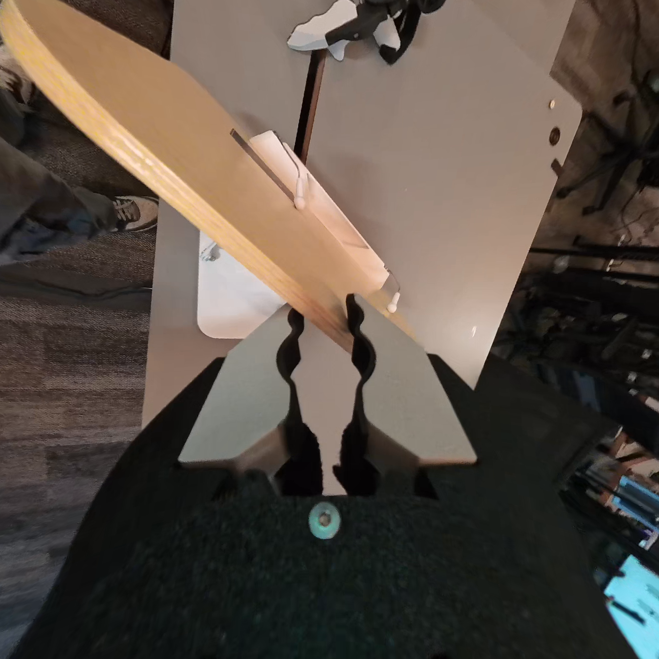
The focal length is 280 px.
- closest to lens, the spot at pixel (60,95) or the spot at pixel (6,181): spot at pixel (60,95)
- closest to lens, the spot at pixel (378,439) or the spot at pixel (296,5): spot at pixel (378,439)
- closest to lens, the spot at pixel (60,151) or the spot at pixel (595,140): spot at pixel (60,151)
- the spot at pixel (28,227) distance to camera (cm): 41.1
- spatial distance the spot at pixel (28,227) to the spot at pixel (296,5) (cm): 48.4
